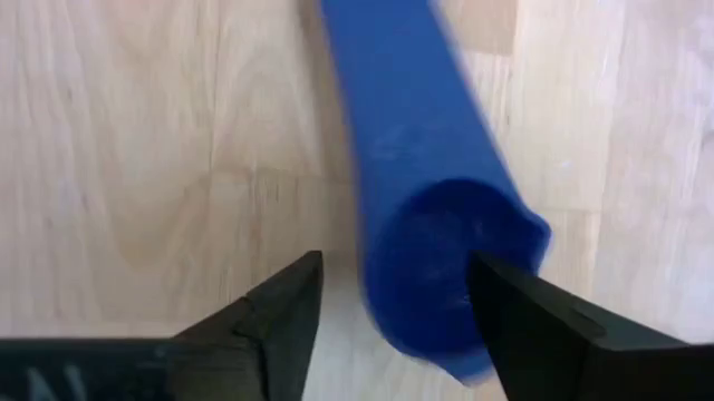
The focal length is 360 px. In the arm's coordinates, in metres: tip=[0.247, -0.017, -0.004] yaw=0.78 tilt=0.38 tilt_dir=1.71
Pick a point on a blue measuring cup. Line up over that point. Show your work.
Blue measuring cup: at (430, 212)
Spot straight below the gripper: (392, 263)
Error right in the picture ≈ 0.009 m
Error up in the picture ≈ 0.015 m
Picture right, in the arm's axes = (cos(yaw), sin(yaw)) = (cos(0.78), sin(0.78)) = (0.711, 0.703)
Picture up, in the arm's axes = (-sin(yaw), cos(yaw)) = (-0.703, 0.711)
Move = error right × picture right + error up × picture up = 0.009 × (0.711, 0.703) + 0.015 × (-0.703, 0.711) = (-0.004, 0.017) m
Goal = tip + move = (0.247, -0.017) + (-0.004, 0.017) = (0.243, 0.000) m
Distance to move = √((-0.004)² + 0.017²) = 0.017 m
Lined up already (within 0.02 m)? 0.017 < 0.02, so yes
